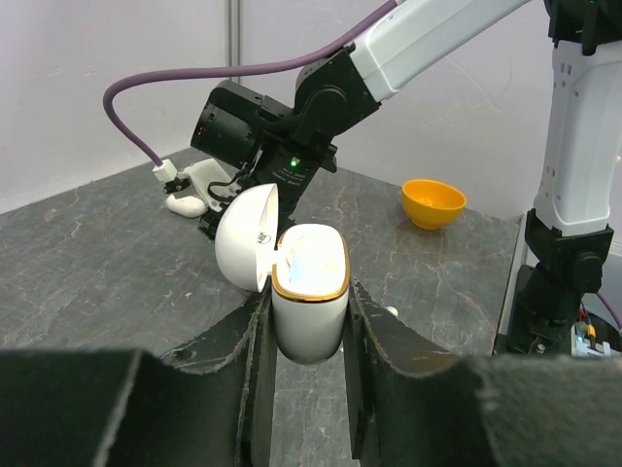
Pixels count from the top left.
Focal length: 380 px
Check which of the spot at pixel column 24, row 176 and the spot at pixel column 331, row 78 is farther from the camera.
the spot at pixel column 24, row 176
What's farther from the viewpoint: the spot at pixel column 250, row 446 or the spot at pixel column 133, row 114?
the spot at pixel column 133, row 114
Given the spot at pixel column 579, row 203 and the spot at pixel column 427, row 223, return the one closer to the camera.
the spot at pixel column 579, row 203
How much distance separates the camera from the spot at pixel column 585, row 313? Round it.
20 inches
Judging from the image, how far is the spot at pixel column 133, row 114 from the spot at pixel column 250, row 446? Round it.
32 inches
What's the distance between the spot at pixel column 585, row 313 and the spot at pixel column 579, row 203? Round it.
8 inches
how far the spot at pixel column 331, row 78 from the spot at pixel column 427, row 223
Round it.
16 inches
